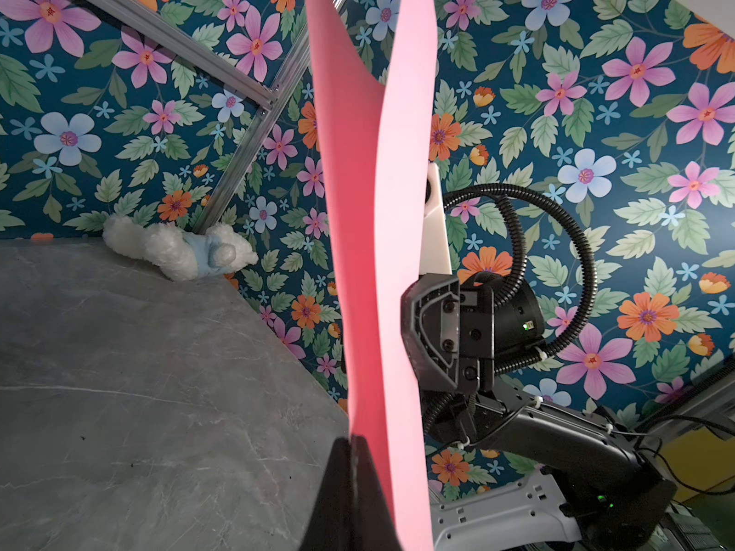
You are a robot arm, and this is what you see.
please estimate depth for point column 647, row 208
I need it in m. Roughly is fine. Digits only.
0.55
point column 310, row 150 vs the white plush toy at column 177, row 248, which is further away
point column 310, row 150
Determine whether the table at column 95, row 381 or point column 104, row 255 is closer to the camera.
table at column 95, row 381
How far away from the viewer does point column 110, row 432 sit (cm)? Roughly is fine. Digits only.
40
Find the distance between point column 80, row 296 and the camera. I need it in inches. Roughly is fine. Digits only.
19
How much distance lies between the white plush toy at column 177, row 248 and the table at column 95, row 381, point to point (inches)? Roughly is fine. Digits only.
9
